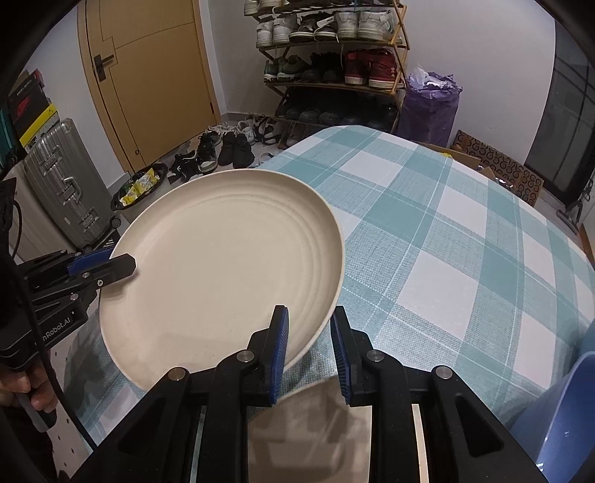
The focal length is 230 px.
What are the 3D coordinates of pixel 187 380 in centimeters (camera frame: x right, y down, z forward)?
(-4.1, 4.2, 6.2)

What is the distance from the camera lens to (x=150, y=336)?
13.0 cm

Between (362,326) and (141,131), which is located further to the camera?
(141,131)

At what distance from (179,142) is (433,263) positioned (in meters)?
1.919

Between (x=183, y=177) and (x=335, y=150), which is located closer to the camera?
(x=335, y=150)

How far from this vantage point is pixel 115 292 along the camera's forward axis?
5.36 inches

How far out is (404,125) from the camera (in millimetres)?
679

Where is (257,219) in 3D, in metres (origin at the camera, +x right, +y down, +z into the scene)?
(-0.043, -0.031, 0.187)

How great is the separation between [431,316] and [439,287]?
33 millimetres

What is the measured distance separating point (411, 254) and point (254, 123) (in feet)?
4.589

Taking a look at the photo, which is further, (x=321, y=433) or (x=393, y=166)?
(x=393, y=166)

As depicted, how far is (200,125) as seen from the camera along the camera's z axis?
4.916ft

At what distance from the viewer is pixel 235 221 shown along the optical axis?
0.613ft

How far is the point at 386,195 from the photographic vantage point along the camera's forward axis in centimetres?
27.2

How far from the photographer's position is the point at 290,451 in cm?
11.0

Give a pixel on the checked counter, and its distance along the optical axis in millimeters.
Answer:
(446, 230), 234 millimeters

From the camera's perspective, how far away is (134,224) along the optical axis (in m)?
0.165

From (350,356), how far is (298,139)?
127.7 cm
